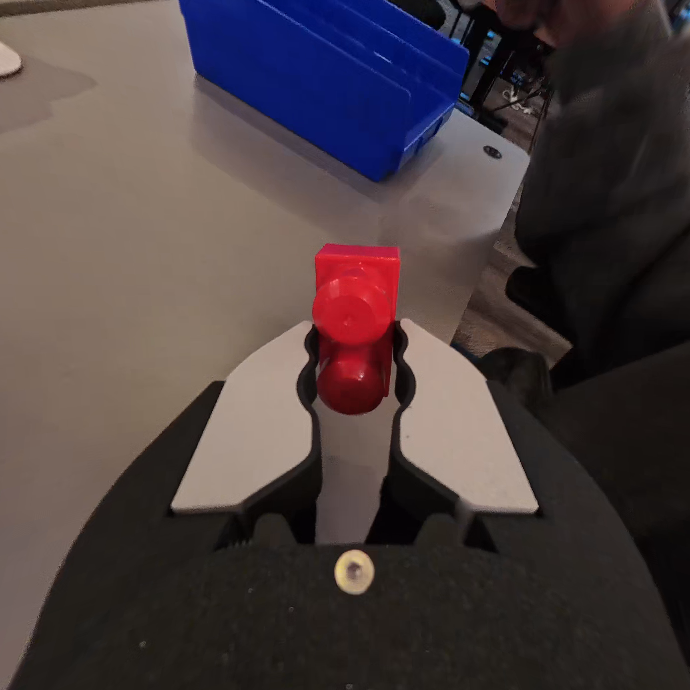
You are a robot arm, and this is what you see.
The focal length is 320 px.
1. At what distance from the camera does pixel <17, 432> appear?
Around 0.186 m.
2. At what distance from the camera does pixel <214, 112> appear?
Around 0.378 m.
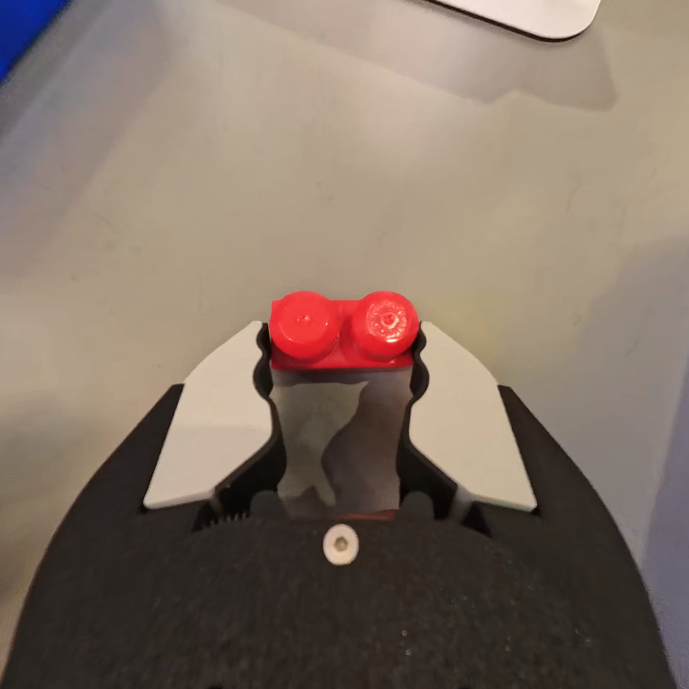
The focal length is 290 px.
3. At what distance from the camera does pixel <513, 432> appear?
Around 0.074 m.
4. At what distance from the camera does pixel <99, 485> appear?
Around 0.062 m.
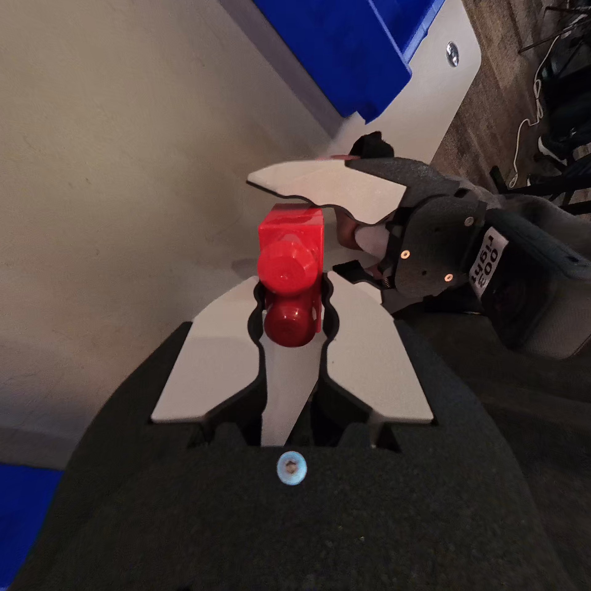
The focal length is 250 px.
5. At what distance from the camera does pixel <491, 248> appear?
Around 0.146 m.
6. At what distance from the camera does pixel <25, 17> appear?
Around 0.177 m.
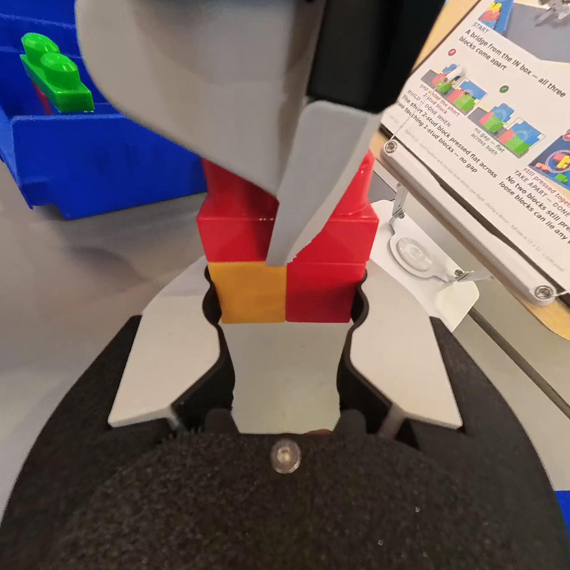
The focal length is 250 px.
7. At what distance from the camera does pixel <561, 276> appear?
Around 0.214 m.
8. At what distance from the camera does pixel <518, 102> appear?
Around 0.221 m.
